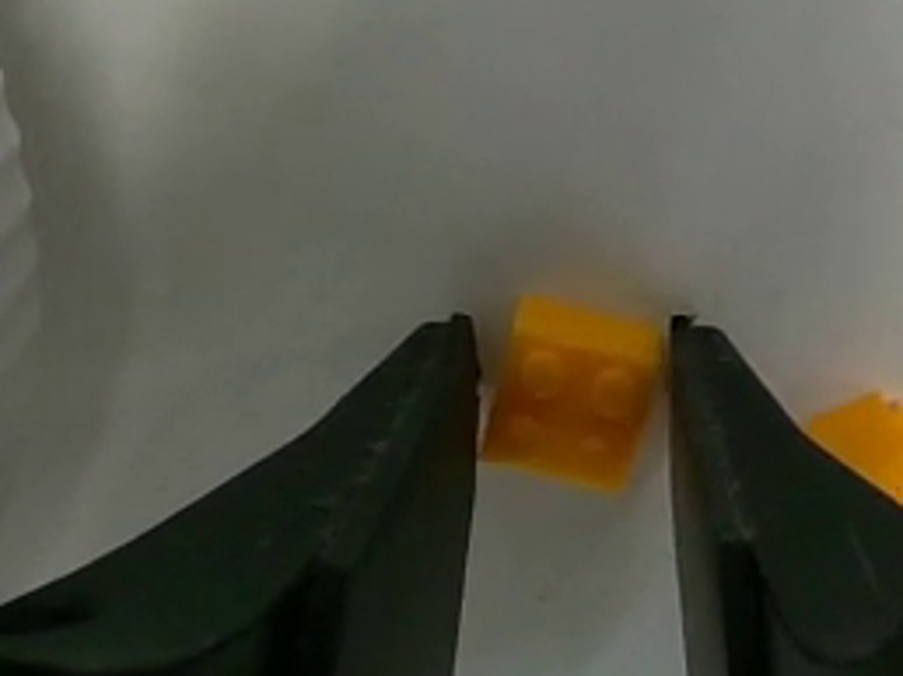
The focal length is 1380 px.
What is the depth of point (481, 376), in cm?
15.2
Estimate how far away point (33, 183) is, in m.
0.145
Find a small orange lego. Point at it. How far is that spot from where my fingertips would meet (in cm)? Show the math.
Where the fingertips would meet: pixel (567, 355), depth ~ 14.9 cm
Small orange lego: pixel (582, 373), depth ~ 14.5 cm
Forward = object depth - fingertip depth = 14.5 - 14.9 = -0.4 cm
Right of the fingertips ~ 0.2 cm
Down from the fingertips ~ 0.1 cm
Straight-line distance = sqrt(forward**2 + right**2 + down**2) = sqrt((-0.4)**2 + 0.2**2 + 0.1**2) = 0.5 cm
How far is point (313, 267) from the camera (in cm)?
14.8
